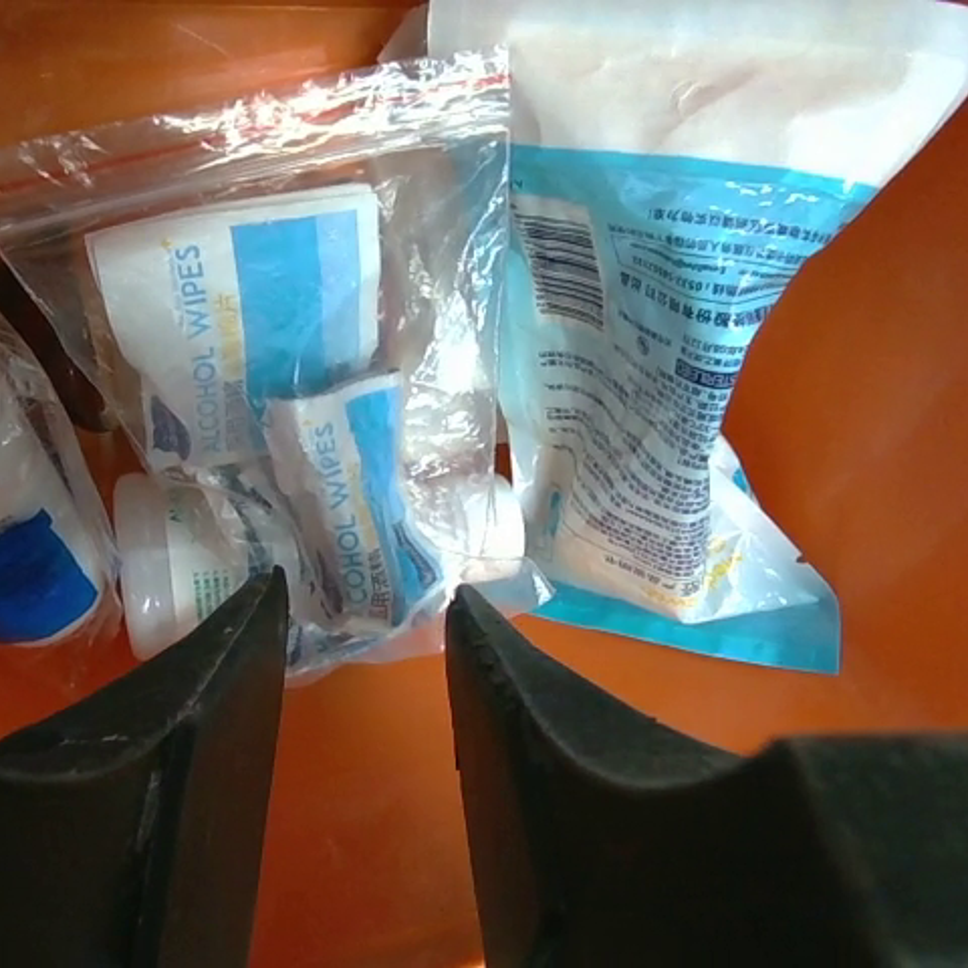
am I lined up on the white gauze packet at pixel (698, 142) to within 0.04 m Nope.
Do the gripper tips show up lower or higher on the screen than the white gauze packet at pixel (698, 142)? Lower.
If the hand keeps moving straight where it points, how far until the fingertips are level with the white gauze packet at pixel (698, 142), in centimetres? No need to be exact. 4
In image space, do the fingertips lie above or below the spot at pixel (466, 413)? Below.
